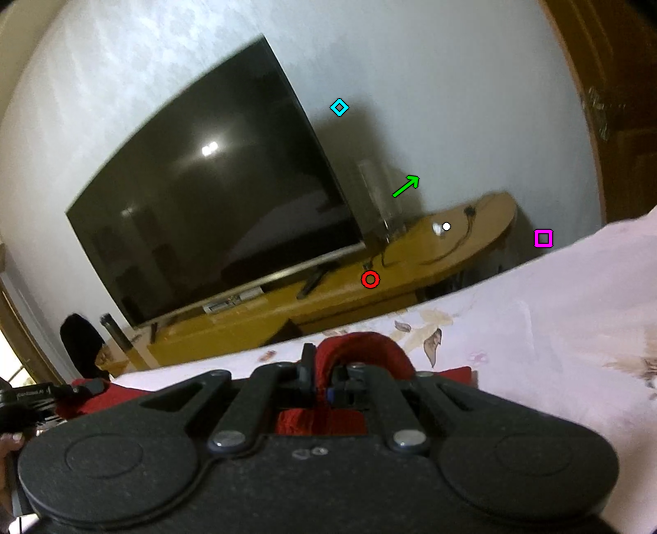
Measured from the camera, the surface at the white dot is 33.9 in away.
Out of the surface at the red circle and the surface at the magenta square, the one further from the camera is the surface at the magenta square.
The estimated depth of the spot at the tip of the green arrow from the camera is 39.1 in.
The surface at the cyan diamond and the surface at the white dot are 21.2 in apart.
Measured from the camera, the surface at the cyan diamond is 36.6 in away.
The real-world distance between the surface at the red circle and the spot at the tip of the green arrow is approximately 17.7 in.
